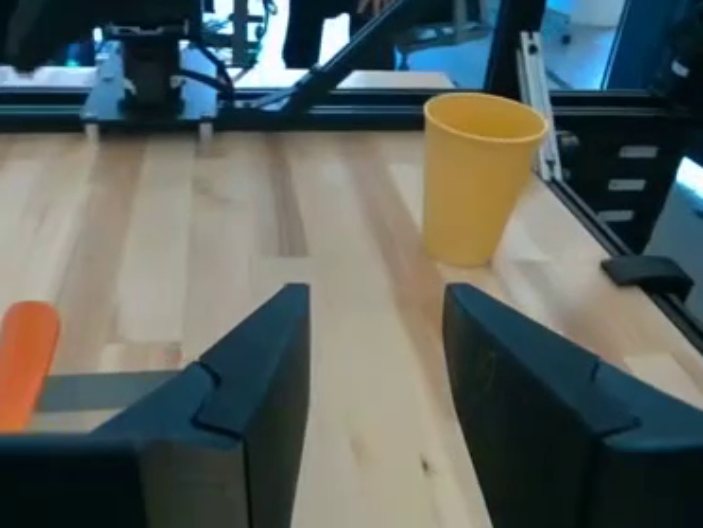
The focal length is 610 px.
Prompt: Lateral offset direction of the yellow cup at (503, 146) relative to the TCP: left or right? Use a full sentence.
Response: Compared with the jaws, the yellow cup at (503, 146) is off to the right.

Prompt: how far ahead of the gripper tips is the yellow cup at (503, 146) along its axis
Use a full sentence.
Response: To be level with the yellow cup at (503, 146), the gripper must still advance 10.8 inches.

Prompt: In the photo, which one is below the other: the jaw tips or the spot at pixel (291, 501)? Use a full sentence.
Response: The spot at pixel (291, 501) appears below the jaw tips in the photo.

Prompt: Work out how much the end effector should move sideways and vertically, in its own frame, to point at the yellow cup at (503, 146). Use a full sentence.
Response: It's 3.9 inches to the right and 1.5 inches down in the gripper's frame.

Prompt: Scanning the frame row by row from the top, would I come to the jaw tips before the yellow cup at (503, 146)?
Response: No.

